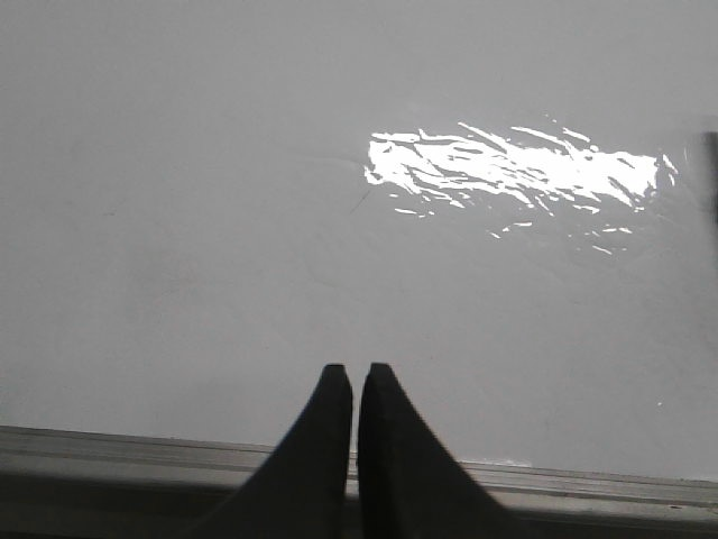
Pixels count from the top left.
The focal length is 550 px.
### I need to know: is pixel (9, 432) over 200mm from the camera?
yes

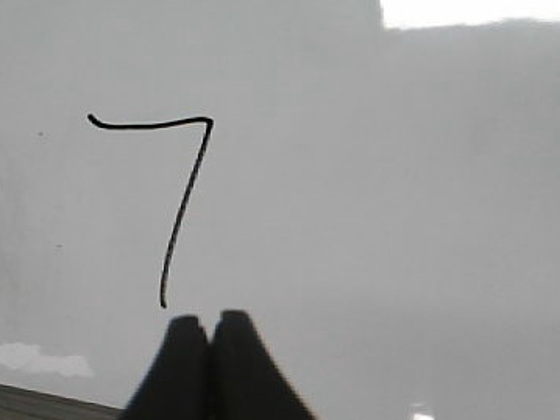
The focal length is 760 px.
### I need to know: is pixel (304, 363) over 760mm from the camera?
no

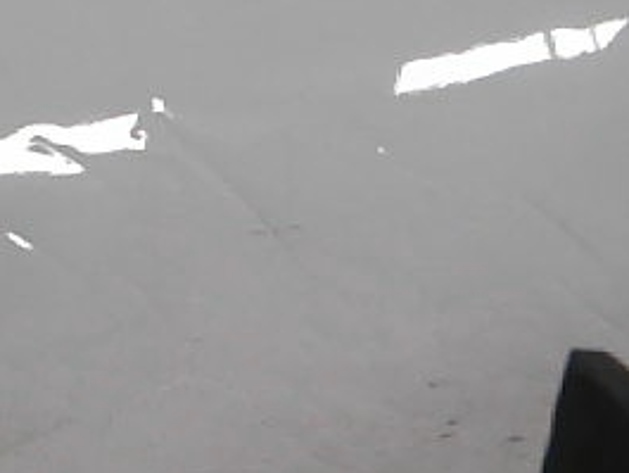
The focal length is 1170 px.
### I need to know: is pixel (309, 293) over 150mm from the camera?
yes

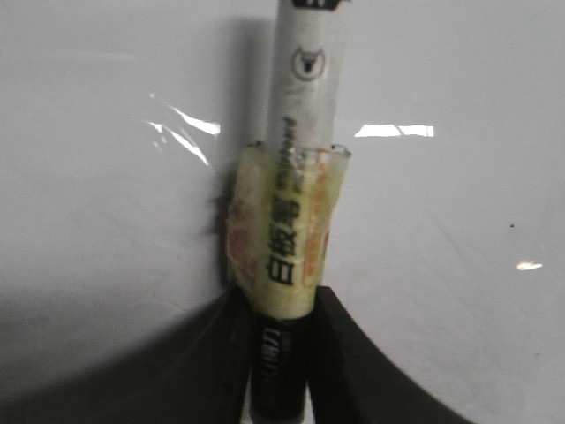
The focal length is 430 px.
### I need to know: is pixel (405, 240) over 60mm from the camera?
yes

